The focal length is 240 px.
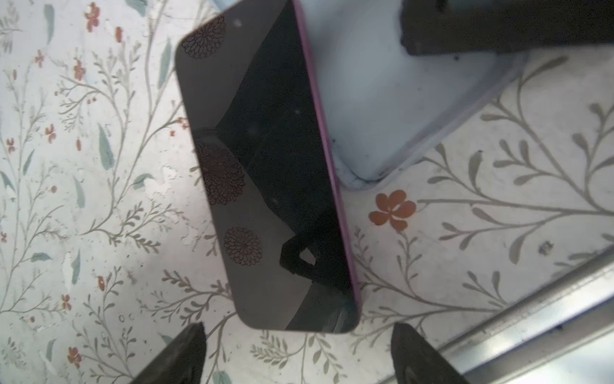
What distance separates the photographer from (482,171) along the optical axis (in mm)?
98

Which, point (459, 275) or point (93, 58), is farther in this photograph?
point (93, 58)

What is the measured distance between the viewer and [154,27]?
0.147 meters

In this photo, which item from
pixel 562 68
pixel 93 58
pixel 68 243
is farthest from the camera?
pixel 68 243

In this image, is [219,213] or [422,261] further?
[219,213]

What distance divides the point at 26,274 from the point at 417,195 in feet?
1.121

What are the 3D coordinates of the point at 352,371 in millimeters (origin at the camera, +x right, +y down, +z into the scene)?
(23, 85, 122)

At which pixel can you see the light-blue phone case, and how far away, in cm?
(404, 106), 10.5 cm

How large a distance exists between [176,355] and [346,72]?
12.1cm

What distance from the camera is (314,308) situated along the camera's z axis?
0.120 metres

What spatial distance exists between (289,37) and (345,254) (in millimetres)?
93

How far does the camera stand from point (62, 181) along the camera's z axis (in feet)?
0.628

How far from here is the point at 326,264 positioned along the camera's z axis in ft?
0.375

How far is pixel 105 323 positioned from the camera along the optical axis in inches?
7.35

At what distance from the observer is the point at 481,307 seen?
4.01 inches

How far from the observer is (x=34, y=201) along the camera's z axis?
0.682 ft

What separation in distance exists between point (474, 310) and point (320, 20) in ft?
0.448

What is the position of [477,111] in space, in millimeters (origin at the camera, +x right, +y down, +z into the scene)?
(66, -29, 96)
